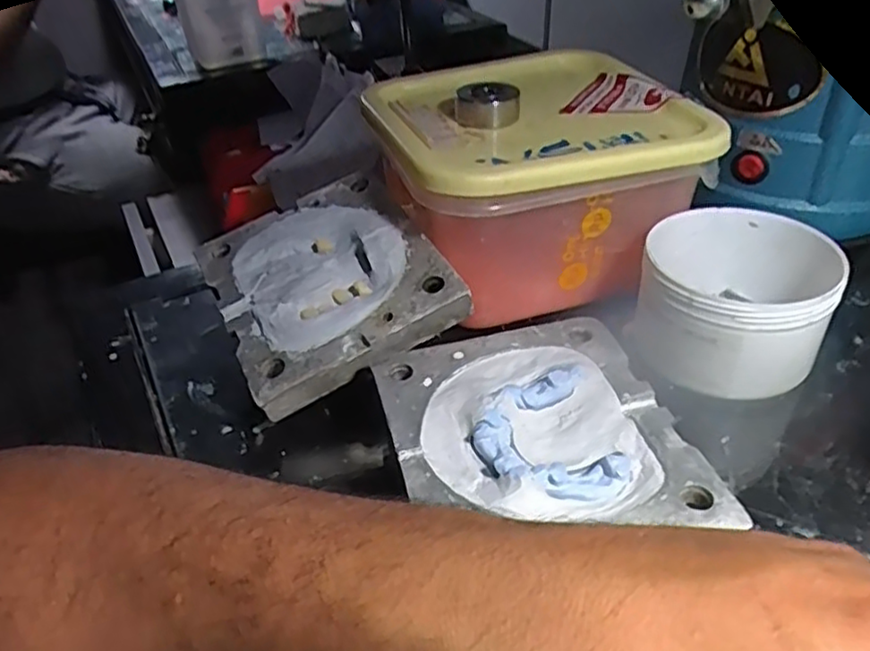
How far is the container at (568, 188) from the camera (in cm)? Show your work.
Edges: (366, 122), (728, 122)
Real size ≈ 22.2 cm
Size in the image = 728 - 366 = 362 px
Focal length ≈ 670 px
Distance from the camera = focal length × real size / size in the image = 670 × 22.2 / 362 = 41.1 cm
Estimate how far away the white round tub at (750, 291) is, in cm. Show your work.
Edges: (637, 296), (843, 296)
Real size ≈ 10.8 cm
Size in the image = 843 - 637 = 206 px
Distance from the camera = focal length × real size / size in the image = 670 × 10.8 / 206 = 35.1 cm
